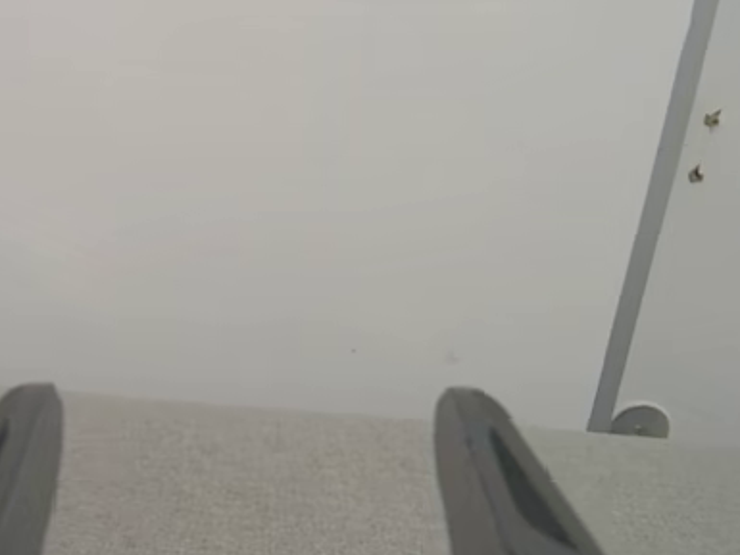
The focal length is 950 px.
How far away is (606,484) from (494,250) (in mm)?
212

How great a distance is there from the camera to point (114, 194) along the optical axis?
583 millimetres

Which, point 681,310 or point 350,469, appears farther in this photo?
point 681,310

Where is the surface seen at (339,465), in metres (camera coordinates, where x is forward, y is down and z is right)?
(0.416, 0.083, -0.013)

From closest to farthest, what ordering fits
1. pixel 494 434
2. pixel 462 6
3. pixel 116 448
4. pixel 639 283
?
1. pixel 494 434
2. pixel 116 448
3. pixel 462 6
4. pixel 639 283

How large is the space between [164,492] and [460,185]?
0.300 meters

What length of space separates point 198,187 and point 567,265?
0.779ft

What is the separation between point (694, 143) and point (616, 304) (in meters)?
0.121

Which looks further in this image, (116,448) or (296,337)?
(296,337)

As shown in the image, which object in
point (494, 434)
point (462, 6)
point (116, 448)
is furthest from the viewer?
point (462, 6)

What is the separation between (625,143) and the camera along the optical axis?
23.30 inches

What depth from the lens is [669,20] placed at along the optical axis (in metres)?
0.566

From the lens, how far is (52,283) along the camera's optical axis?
602 millimetres

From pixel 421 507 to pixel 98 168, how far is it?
0.312m

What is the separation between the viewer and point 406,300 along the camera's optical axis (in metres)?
0.622

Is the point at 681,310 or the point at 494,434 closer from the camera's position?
the point at 494,434

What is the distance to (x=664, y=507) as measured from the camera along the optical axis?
0.420 metres

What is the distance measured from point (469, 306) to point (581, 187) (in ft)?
0.328

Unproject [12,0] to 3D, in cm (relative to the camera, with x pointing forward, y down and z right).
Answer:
(53.6, -16.2, -20.7)

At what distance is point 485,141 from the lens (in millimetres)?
587

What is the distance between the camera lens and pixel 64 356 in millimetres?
622

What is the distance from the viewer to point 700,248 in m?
0.684

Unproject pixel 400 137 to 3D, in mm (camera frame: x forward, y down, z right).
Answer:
(582, -85, 18)
